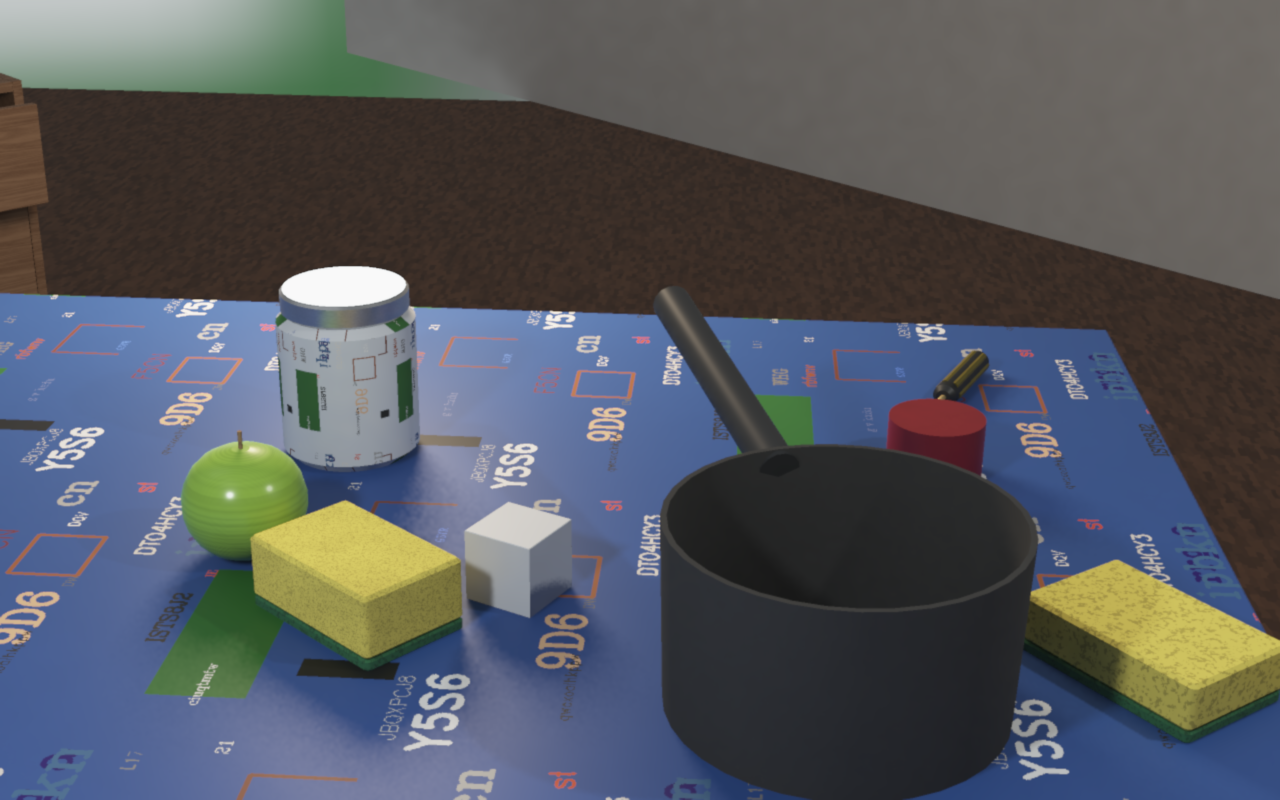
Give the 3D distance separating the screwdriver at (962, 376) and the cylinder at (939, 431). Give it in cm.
15.1
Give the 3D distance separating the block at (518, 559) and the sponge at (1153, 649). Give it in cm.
31.2
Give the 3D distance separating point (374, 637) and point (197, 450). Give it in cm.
29.6
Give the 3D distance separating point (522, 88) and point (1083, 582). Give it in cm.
469.4
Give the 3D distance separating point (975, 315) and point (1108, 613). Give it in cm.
284.1
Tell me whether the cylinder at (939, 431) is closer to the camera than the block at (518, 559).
no
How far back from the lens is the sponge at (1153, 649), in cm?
82.0
